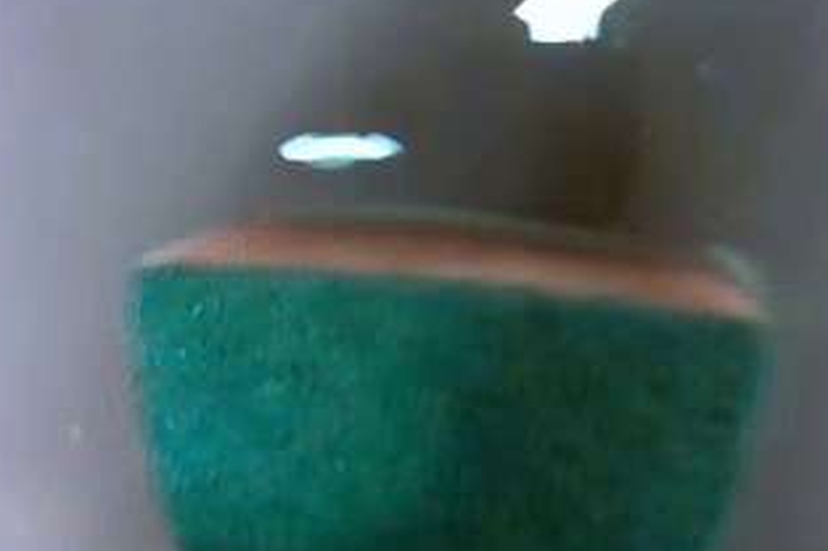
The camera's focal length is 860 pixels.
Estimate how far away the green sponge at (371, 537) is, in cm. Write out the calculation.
Real span ~ 4.8 cm
Opposite edges: (178, 537), (710, 537)
Span in pixels = 710 - 178 = 532 px
Distance from the camera = focal length * real span / span in pixels = 860 * 4.8 / 532 = 7.8 cm
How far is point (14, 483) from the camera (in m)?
0.106
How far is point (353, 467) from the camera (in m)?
0.075
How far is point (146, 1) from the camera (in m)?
0.092
